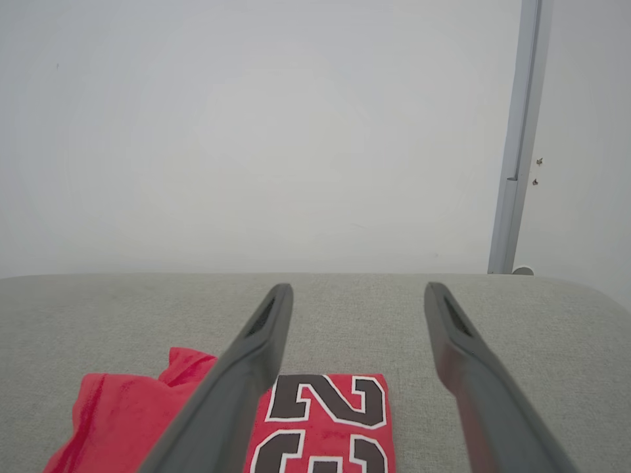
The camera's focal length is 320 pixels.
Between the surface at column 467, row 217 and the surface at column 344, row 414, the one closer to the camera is the surface at column 344, row 414.
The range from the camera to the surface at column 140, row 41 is 0.541 m.
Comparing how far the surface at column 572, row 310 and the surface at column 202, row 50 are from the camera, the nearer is the surface at column 572, row 310.
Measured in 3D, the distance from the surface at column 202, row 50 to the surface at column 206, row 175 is 0.210 m.
